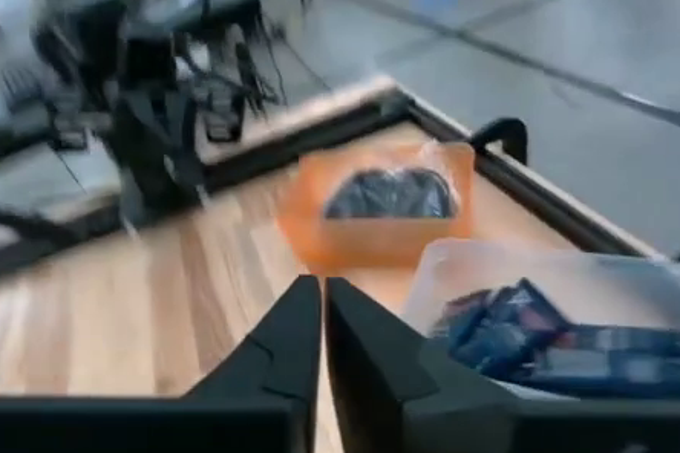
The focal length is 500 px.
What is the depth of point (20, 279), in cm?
65.6
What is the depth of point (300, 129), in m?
0.762
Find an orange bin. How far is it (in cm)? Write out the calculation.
Position in the image: (337, 245)
Edges: (278, 215), (471, 199)
Span in the image = sqrt((471 - 278)^2 + (215 - 199)^2) = 194 px
Physical span ≈ 18.8 cm
Distance from the camera = focal length * physical span / span in the image = 500 * 18.8 / 194 = 48.5 cm
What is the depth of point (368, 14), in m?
4.029
